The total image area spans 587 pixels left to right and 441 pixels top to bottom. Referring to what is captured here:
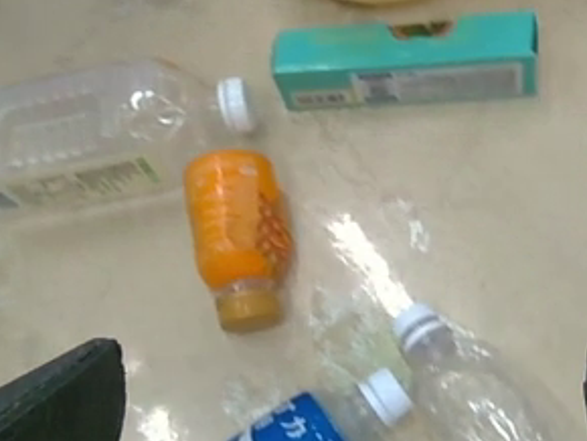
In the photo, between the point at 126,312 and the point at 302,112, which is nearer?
the point at 126,312

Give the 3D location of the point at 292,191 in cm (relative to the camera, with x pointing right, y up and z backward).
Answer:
(0.0, 2.1, -58.7)

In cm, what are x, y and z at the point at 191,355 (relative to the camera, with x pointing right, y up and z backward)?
(-6.9, -9.2, -54.9)

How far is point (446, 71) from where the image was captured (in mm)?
554

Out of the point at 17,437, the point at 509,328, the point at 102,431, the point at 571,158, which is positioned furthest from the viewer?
the point at 571,158

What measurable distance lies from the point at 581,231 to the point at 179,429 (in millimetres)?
297

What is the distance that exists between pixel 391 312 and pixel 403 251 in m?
0.045

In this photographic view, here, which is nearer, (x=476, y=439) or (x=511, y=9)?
(x=476, y=439)

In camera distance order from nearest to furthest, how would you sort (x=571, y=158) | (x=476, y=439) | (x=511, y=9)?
(x=476, y=439) < (x=571, y=158) < (x=511, y=9)

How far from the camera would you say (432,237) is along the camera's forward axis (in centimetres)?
54.2

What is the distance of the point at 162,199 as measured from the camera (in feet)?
2.008

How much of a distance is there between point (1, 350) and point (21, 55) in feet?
0.893

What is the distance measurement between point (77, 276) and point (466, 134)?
0.993 feet

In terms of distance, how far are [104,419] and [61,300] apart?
0.474 meters

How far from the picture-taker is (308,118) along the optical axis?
0.612m

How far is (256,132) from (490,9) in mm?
206

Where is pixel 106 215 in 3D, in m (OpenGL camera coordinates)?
(-0.141, 0.003, -0.619)

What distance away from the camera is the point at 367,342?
520mm

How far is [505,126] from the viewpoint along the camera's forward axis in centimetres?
56.7

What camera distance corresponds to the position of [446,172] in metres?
0.561

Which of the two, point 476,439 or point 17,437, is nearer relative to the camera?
point 17,437

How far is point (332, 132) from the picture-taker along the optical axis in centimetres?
60.1

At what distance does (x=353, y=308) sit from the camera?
53.3 cm
